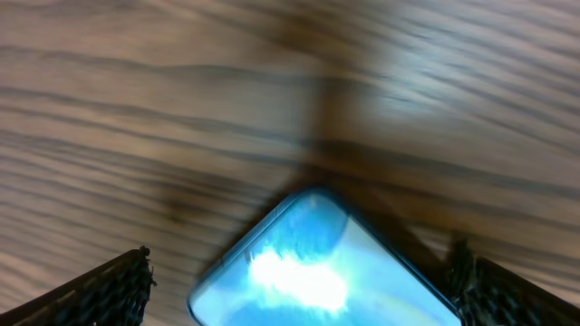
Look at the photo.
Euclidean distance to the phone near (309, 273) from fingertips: 1cm.
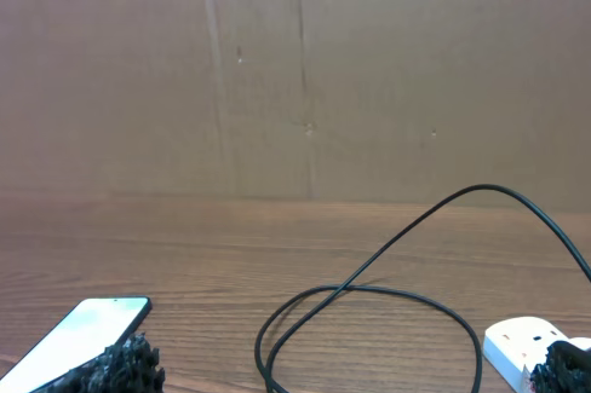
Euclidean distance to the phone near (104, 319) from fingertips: 38cm.
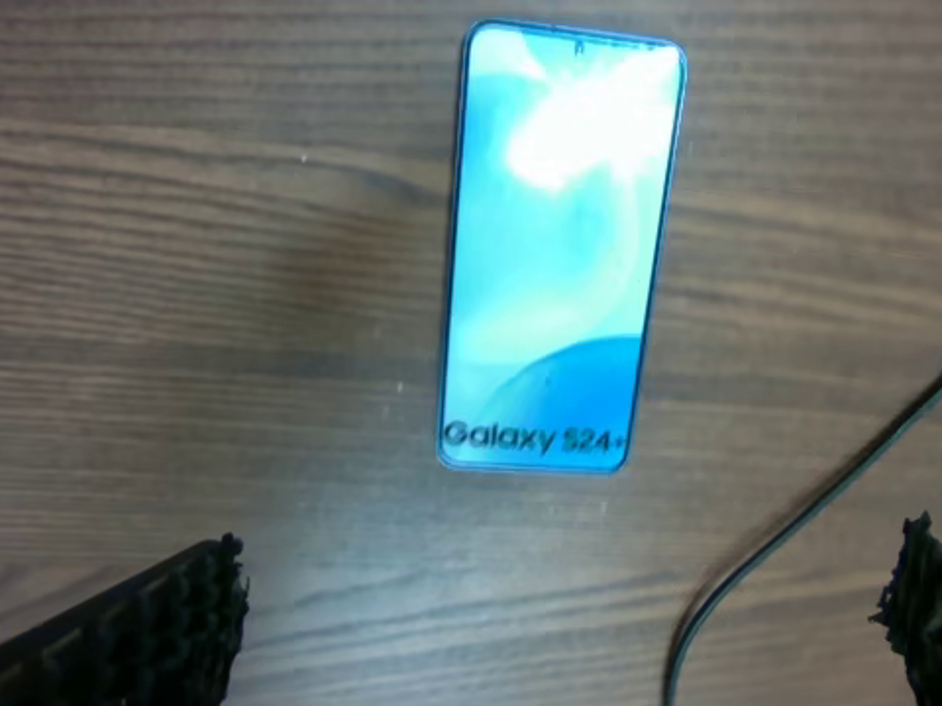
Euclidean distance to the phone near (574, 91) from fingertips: 17cm.
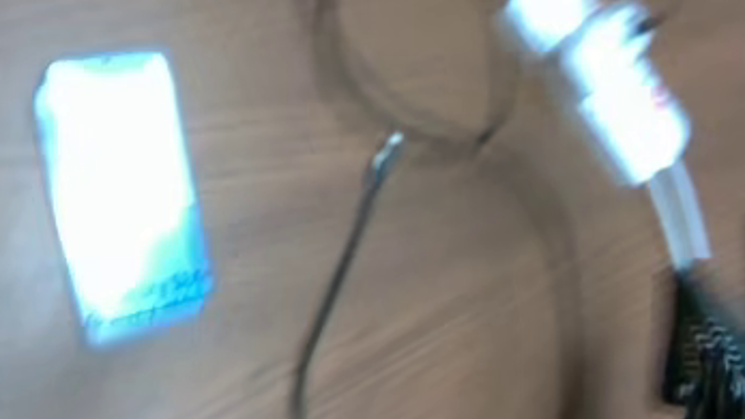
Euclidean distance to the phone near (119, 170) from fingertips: 34cm.
